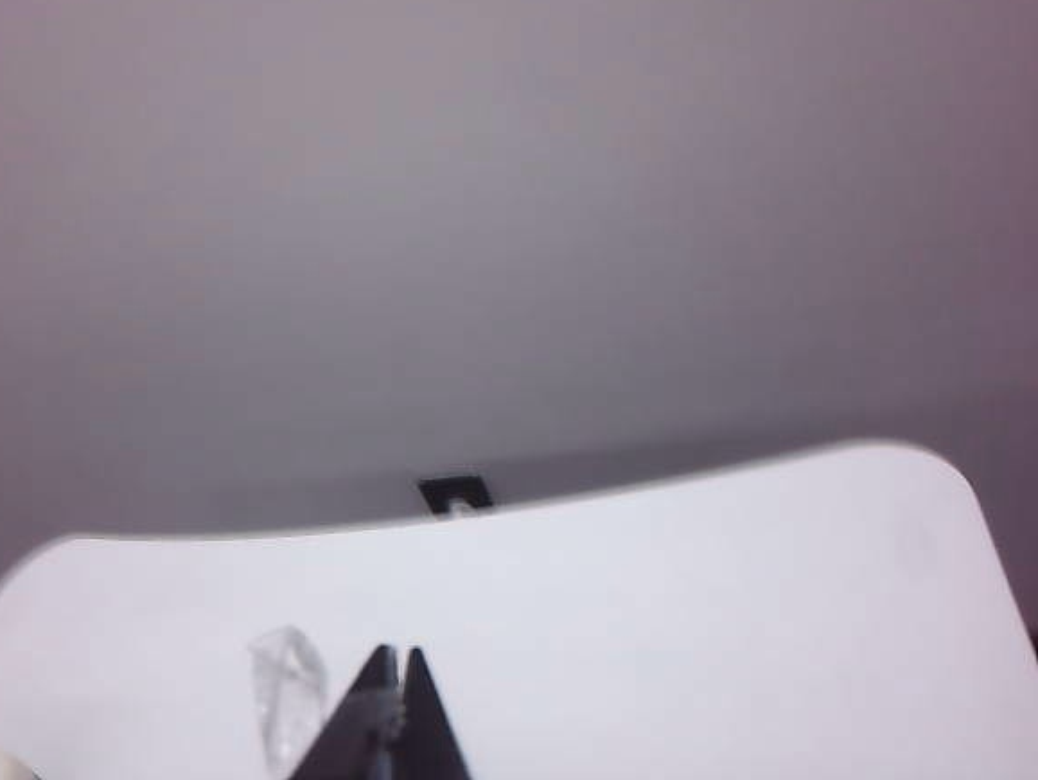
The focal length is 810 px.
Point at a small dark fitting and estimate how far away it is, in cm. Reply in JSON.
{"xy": [457, 495], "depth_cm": 102.6}
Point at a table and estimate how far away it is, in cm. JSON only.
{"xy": [697, 601], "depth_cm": 45.1}
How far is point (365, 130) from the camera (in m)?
0.739
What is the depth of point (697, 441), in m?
0.893
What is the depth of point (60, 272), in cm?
90.7
